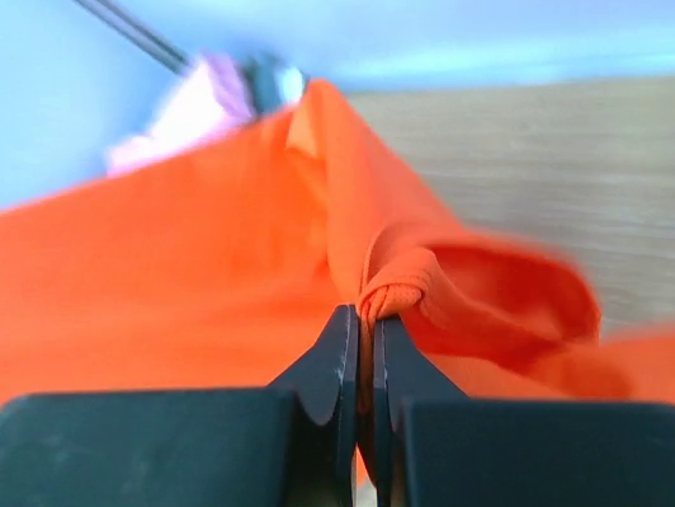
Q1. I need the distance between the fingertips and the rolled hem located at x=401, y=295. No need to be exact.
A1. 1 inch.

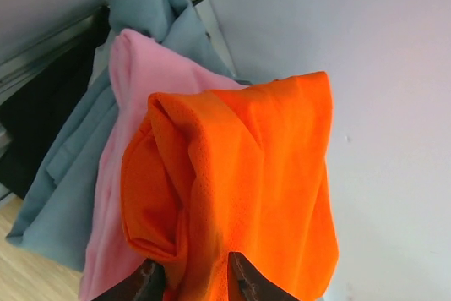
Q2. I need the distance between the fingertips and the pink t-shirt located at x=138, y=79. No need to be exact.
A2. 4 inches.

